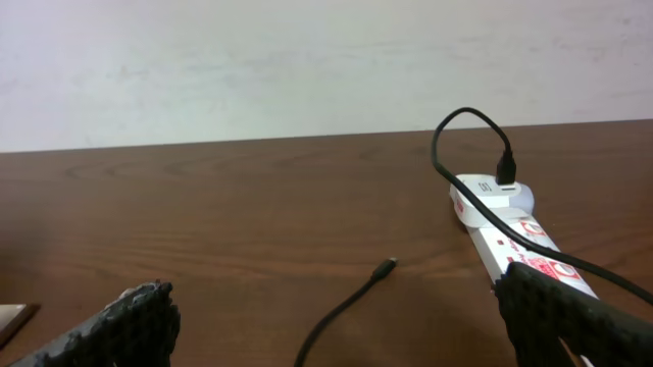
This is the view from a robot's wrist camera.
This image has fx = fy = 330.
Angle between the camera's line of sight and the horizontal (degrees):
31
